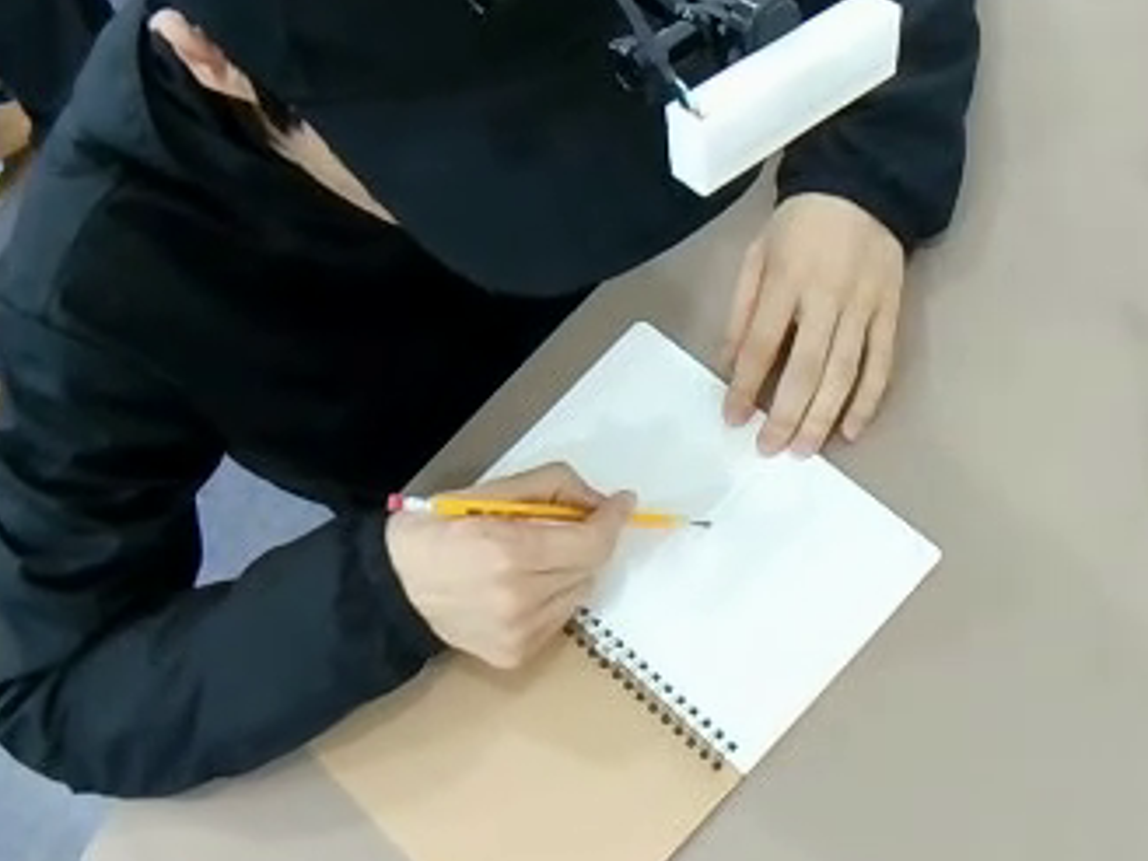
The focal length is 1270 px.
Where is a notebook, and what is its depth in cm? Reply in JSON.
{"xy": [540, 789], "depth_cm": 58.2}
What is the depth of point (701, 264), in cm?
67.6
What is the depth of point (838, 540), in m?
0.603
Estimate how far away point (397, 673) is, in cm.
57.2
